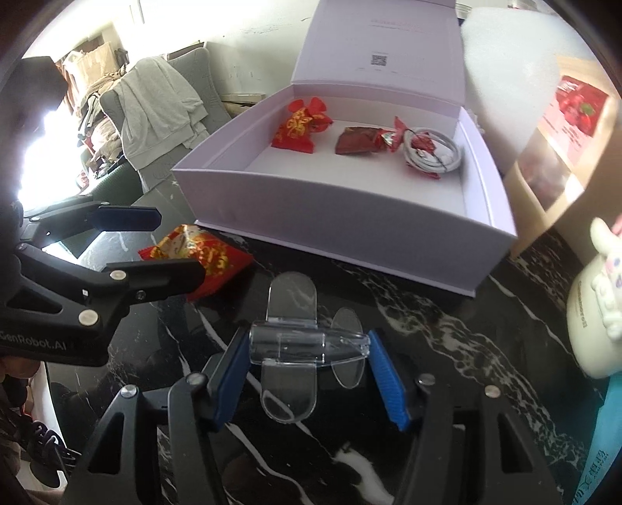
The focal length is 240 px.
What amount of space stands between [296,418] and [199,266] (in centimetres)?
9.3

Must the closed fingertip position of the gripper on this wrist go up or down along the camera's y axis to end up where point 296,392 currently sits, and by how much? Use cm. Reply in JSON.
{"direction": "down", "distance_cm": 2.6}

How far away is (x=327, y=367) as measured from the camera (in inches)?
4.69

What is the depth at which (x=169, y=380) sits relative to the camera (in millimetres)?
119

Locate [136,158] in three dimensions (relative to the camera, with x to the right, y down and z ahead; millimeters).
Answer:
(-580, -368, 579)

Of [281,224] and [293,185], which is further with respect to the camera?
[281,224]

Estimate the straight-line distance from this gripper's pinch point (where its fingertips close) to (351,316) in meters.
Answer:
0.025

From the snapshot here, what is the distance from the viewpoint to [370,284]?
0.476 ft

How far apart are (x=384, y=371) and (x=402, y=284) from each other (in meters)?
0.069

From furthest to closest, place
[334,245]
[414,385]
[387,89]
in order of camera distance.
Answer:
1. [387,89]
2. [334,245]
3. [414,385]

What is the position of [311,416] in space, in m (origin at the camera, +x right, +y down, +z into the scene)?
(0.001, 0.076, 0.106)

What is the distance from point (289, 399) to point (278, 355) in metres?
0.030

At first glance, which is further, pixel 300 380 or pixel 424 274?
pixel 424 274

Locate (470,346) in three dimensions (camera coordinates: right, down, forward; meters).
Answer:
(0.097, 0.047, 0.115)

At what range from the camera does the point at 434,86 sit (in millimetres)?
192

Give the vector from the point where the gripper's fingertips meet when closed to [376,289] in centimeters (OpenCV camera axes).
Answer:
(4.0, -2.4, 1.3)

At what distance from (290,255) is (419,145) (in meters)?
0.168

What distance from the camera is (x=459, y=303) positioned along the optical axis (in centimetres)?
13.1

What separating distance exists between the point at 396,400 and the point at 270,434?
0.235ft

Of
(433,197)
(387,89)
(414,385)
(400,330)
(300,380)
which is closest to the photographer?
(414,385)

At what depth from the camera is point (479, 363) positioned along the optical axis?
10.8cm

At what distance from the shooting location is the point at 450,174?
0.195 meters

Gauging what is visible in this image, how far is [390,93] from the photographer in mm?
217

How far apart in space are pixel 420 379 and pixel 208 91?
101.5 cm

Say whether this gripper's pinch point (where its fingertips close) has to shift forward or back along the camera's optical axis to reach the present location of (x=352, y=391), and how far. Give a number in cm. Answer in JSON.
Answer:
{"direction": "back", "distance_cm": 1.8}

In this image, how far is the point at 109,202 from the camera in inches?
25.64

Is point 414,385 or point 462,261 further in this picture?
point 462,261
